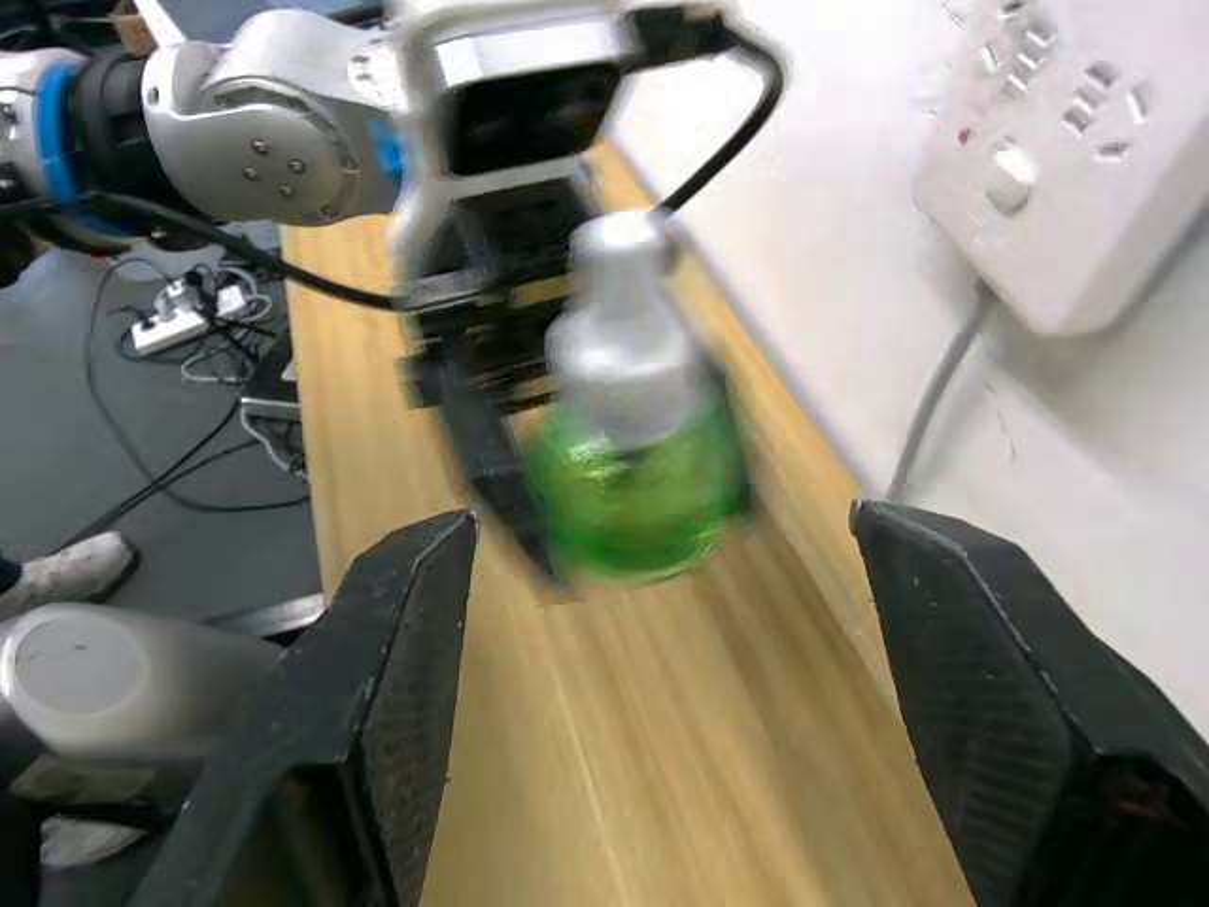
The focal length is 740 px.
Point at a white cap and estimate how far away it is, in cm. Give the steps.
Pixel: (628, 358)
Opposite edges: (585, 225), (651, 442)
Size in pixels = √((651 − 585)² + (442 − 225)²) = 227 px
Physical size ≈ 4.6 cm
Distance from the camera = focal length × physical size ÷ size in pixels = 740 × 4.6 ÷ 227 = 15.0 cm
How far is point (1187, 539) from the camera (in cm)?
25.0
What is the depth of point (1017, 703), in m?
0.066
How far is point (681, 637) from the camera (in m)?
0.354
